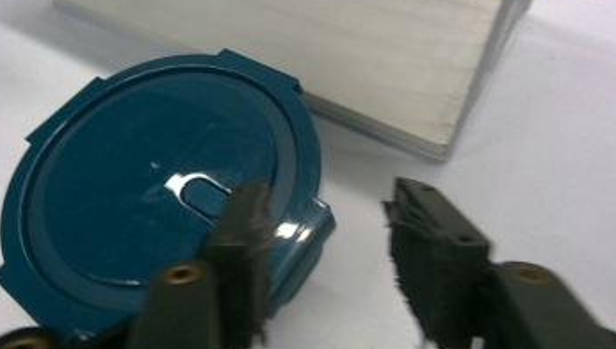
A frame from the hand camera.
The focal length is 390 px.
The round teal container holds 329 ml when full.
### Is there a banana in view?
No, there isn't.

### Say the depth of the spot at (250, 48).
Approximately 0.29 m

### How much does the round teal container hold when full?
329 ml

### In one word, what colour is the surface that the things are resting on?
White

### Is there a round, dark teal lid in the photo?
Yes, there is a round, dark teal lid on the left.

